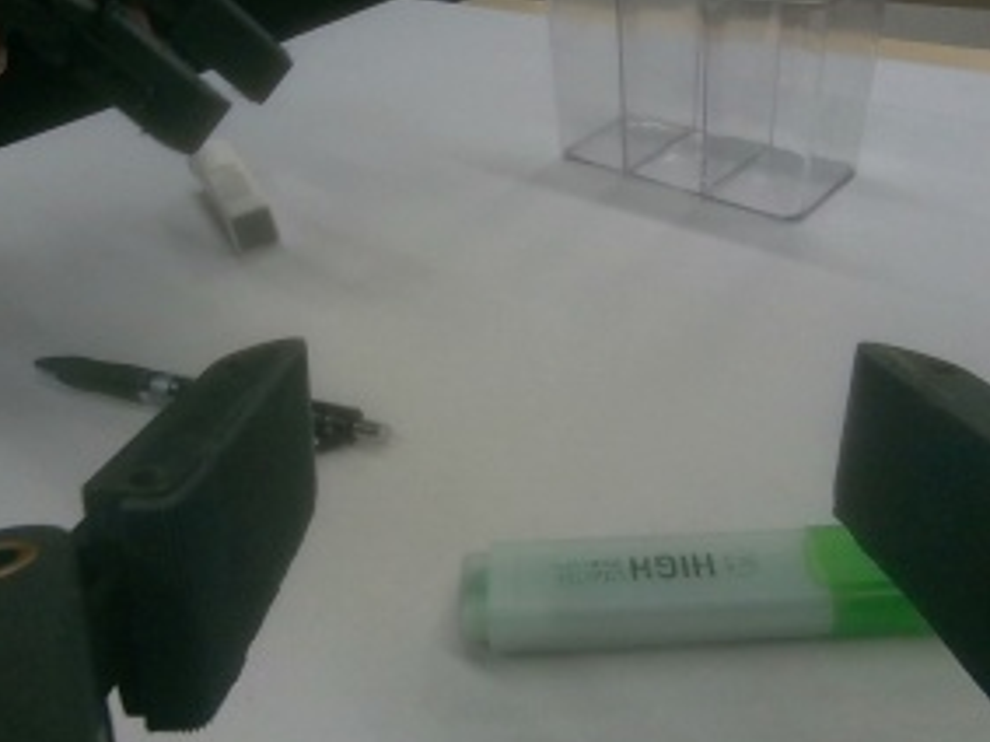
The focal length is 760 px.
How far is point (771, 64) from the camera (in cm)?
27.6
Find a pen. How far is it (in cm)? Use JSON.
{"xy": [117, 379], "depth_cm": 26.7}
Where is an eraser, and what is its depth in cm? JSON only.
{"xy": [232, 197], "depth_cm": 34.2}
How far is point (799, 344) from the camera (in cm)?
24.8
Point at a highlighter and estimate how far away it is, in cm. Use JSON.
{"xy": [613, 593], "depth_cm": 16.8}
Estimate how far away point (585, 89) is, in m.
0.343
